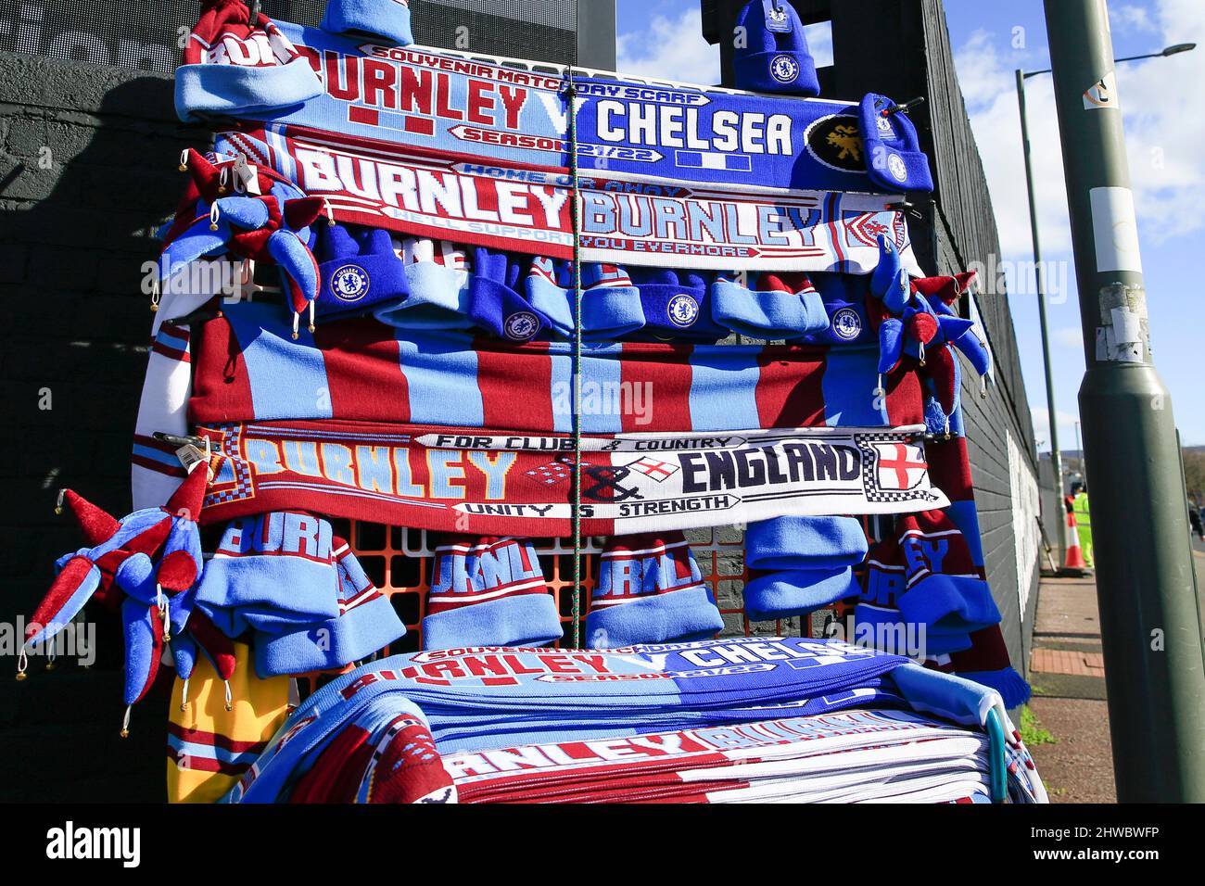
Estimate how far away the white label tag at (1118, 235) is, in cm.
254.9
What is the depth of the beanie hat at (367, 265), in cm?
244.7
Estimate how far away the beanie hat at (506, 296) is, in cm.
269.3
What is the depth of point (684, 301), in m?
2.932
